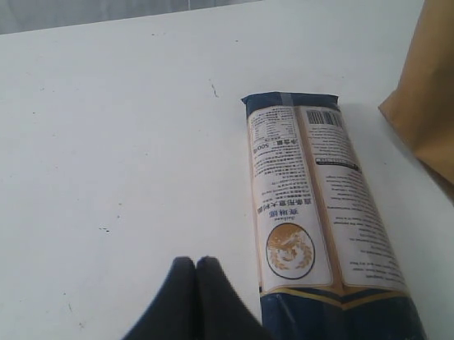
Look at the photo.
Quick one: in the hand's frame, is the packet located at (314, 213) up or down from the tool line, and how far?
Down 5.1 centimeters.

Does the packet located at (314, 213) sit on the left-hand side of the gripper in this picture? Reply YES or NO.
NO.

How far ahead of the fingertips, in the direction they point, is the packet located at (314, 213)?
15.6 centimeters.

